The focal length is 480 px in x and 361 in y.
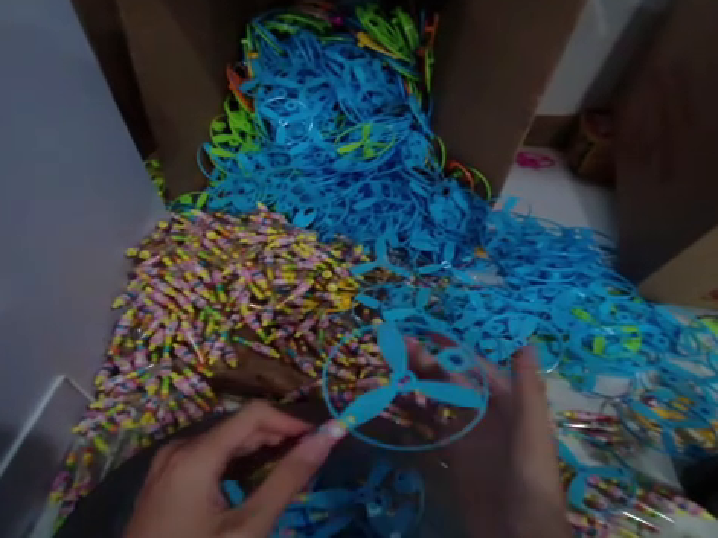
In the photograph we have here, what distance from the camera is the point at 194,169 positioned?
729 millimetres

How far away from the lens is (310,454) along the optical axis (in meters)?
0.24

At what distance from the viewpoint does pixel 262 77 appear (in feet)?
2.45

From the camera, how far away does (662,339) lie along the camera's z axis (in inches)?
25.22

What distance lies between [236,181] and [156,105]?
0.18 meters

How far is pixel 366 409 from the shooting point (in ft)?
0.90

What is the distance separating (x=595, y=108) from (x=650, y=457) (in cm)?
88.8

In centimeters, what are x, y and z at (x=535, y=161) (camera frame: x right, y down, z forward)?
(38.0, -31.4, 107.6)

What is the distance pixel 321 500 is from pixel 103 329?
319 mm

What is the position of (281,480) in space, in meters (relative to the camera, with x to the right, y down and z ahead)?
(-0.038, 0.134, 0.232)

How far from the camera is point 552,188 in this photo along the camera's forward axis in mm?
1011

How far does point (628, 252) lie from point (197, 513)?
31.21 inches

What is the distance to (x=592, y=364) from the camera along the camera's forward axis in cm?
59.7

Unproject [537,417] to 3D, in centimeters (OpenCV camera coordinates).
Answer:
(9.3, 10.4, 26.7)

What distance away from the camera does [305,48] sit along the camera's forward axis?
2.511ft

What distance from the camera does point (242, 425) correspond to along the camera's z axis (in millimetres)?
244

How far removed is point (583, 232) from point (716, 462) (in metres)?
0.51
